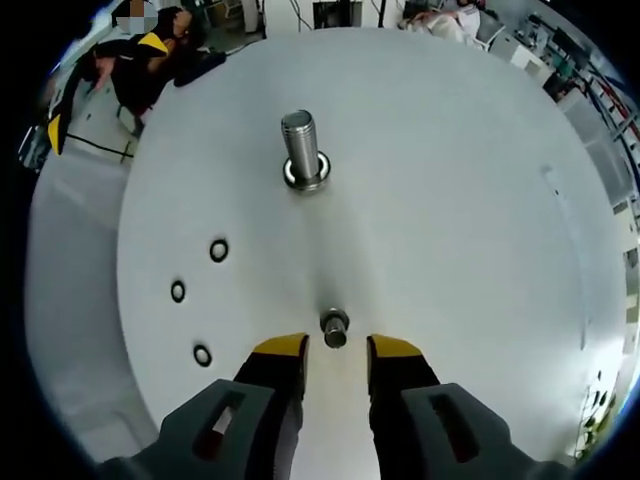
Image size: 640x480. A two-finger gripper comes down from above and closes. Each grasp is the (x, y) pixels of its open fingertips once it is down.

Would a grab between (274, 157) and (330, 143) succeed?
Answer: Yes

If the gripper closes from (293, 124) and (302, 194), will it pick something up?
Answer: Yes

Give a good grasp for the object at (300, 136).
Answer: [[272, 160], [333, 147]]

